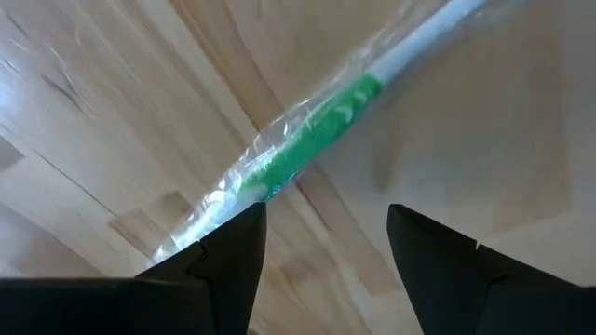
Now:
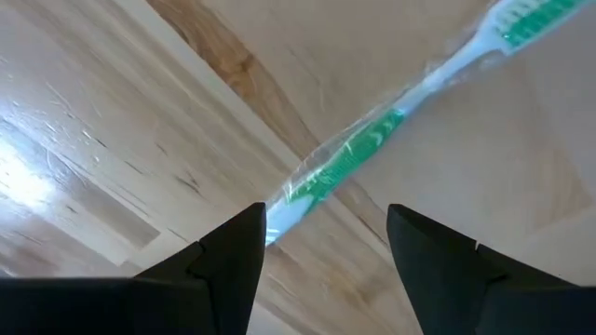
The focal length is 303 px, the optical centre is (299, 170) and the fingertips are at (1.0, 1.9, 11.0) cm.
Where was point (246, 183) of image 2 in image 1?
[148, 106]
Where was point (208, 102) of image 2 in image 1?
out of view
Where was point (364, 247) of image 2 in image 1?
[297, 221]
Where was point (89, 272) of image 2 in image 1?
out of view
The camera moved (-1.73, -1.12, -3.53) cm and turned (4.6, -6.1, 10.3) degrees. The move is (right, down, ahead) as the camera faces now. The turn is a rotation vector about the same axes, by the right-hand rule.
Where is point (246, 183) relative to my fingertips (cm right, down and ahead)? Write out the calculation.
In image 1: (148, 106)
Lens distortion: small
With the camera's turn undone = (148, 106) rotated by (-4.6, 6.1, -10.3) degrees = (181, 157)
Disparity in x = 181 - 246 = -65 px
Pixels from centre = 181 - 299 = -118 px
Depth = (focal length * move right - pixels from centre * move ahead) / disparity = (303 * (-1.73) - (-118) * (-3.53)) / (-65) = (-524.19 - 416.54) / (-65) = -940.73 / (-65) = 14.5 cm
Right of the camera = (x - centre x) * depth / focal length = (246 - 299) * 14.5 / 303 = -2.5 cm
Down from the camera = (y - centre y) * depth / focal length = (183 - 170) * 14.5 / 303 = 0.6 cm
Offset = (right, down, depth) - fingertips = (-2.5, 0.6, 14.5) - (1.0, 1.9, 11.0) = (-3.5, -1.3, 3.5) cm
Would closing now pinch that exact spot? no
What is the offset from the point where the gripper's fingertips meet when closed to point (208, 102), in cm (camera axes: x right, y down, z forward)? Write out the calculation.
In image 1: out of view, so can't triangulate
Estimated depth ≈ 12.3 cm
Right of the camera = (x - centre x) * depth / focal length = (208 - 299) * 12.3 / 303 = -3.7 cm
Down from the camera = (y - centre y) * depth / focal length = (102 - 170) * 12.3 / 303 = -2.8 cm
Offset = (right, down, depth) - fingertips = (-3.7, -2.8, 12.3) - (1.0, 1.9, 11.0) = (-4.7, -4.7, 1.3) cm
Would closing now pinch that exact spot? no
